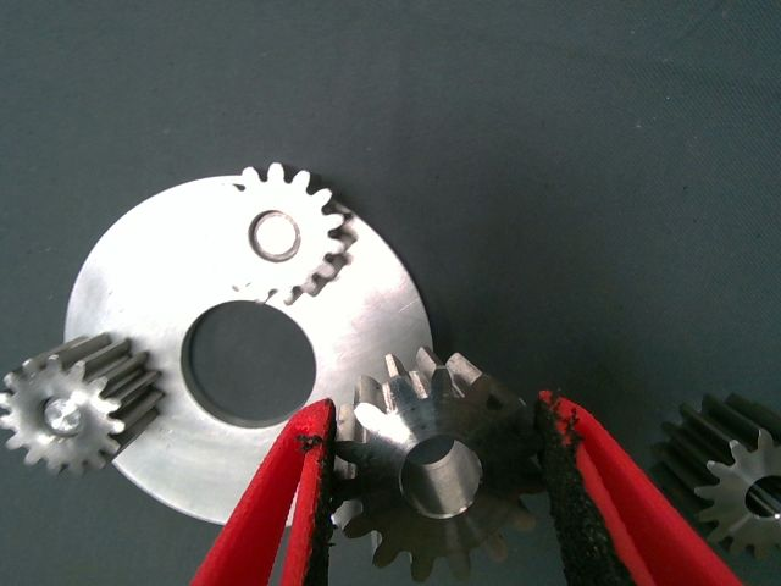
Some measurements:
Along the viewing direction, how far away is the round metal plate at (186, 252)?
It's roughly 16.8 cm from the lens.
